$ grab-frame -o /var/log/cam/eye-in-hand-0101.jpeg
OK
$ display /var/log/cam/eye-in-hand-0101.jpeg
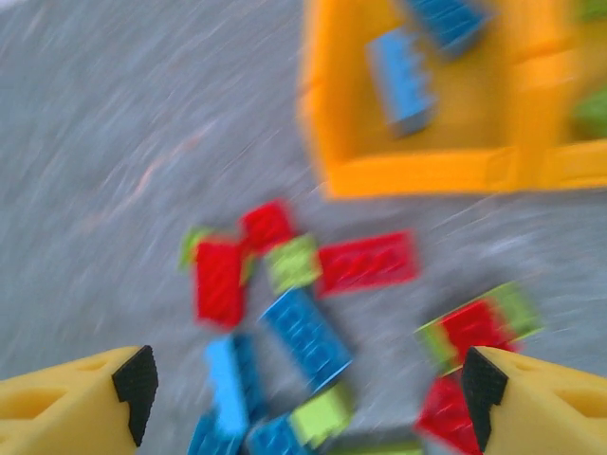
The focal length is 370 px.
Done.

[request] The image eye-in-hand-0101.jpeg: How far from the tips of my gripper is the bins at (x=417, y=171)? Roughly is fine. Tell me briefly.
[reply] It measures 16 cm.
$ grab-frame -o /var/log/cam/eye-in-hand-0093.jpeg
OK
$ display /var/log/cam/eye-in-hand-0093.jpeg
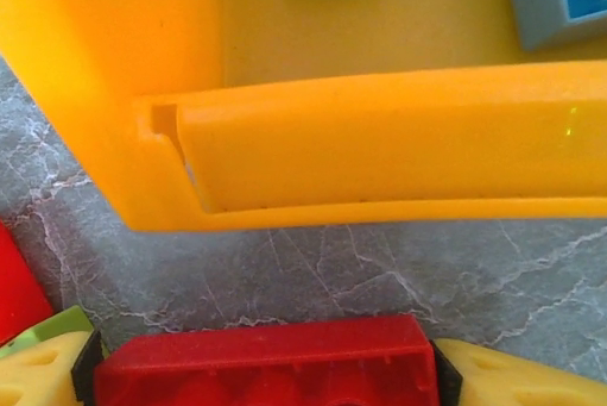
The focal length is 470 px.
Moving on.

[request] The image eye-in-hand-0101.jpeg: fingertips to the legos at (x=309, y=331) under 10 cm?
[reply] no
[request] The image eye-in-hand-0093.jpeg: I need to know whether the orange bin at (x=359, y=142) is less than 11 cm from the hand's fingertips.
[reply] yes
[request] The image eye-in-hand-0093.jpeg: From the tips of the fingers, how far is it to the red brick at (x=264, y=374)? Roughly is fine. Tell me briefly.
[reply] 1 cm.
